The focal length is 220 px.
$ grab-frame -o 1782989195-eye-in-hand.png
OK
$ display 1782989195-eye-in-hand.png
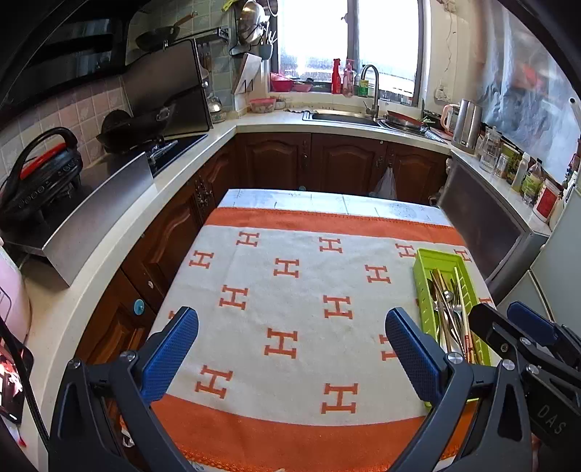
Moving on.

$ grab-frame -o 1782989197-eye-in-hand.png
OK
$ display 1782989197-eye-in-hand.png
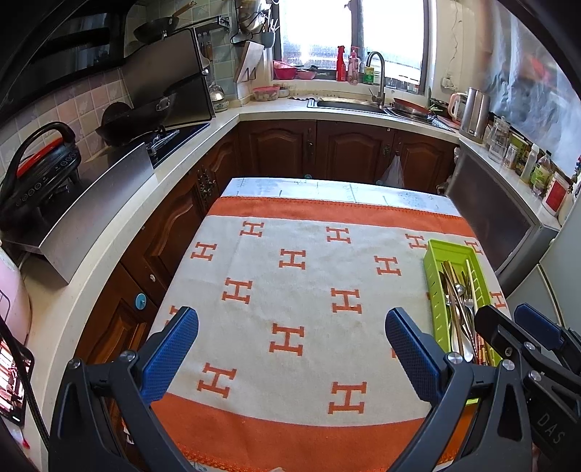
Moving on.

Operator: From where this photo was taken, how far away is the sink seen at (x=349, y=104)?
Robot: About 105.5 cm.
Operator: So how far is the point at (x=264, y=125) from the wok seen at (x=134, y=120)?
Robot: About 57.8 cm.
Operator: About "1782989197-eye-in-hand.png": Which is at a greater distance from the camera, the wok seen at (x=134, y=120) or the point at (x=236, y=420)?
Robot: The wok seen at (x=134, y=120).
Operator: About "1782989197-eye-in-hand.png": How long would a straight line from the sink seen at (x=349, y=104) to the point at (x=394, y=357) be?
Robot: About 126.6 cm.
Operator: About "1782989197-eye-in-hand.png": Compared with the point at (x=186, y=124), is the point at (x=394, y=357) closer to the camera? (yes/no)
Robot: Yes.
